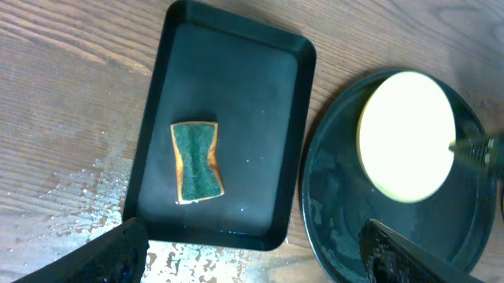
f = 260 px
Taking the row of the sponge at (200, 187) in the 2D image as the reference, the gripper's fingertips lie below it.
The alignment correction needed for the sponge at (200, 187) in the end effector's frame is 6.1 cm left and 10.4 cm down.
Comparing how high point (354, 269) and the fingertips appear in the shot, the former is lower.
